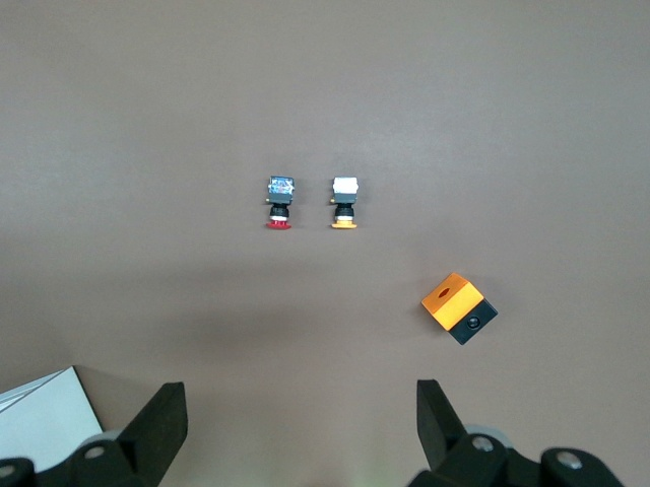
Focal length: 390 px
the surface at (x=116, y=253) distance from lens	62.7 centimeters
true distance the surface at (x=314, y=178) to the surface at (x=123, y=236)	31.9 centimeters
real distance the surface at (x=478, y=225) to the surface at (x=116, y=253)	57.9 centimeters
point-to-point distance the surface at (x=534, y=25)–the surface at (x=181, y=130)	55.4 centimeters
